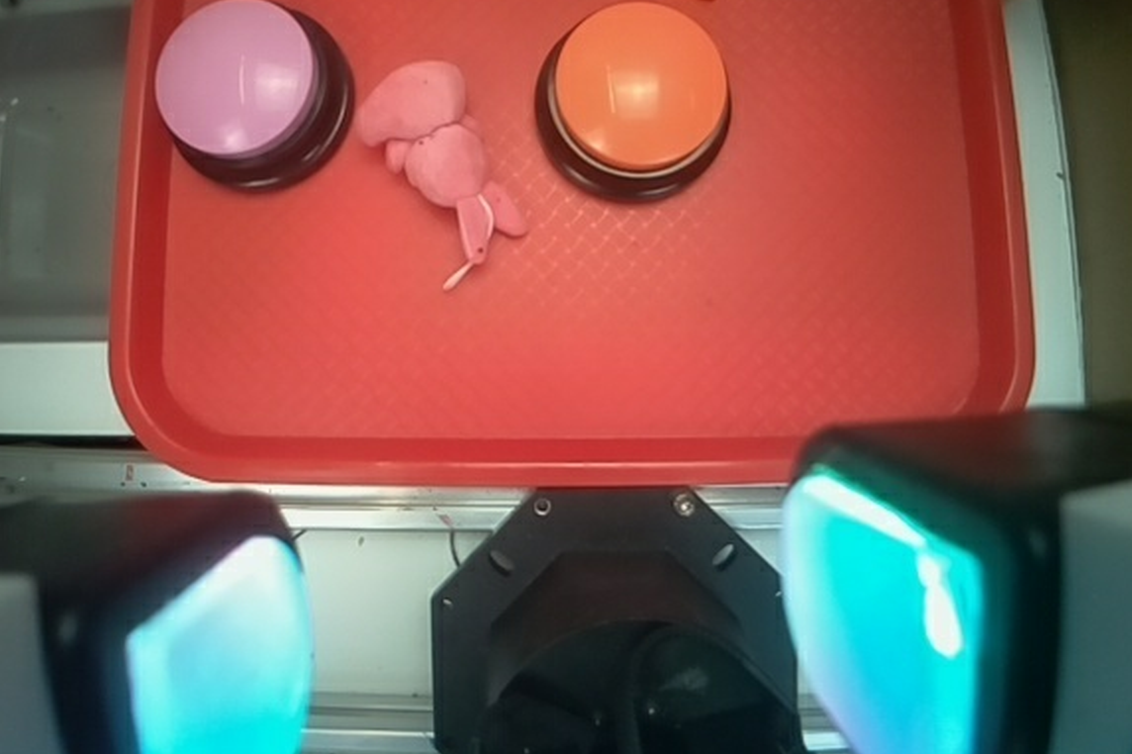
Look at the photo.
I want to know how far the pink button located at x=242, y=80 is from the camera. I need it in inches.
10.4 inches

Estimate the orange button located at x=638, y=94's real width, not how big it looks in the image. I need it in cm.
7.4 centimetres

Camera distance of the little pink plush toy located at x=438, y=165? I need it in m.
0.263 metres

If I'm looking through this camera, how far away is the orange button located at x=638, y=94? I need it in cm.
26.6 centimetres

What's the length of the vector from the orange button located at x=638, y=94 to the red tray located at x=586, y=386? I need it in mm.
125 millimetres

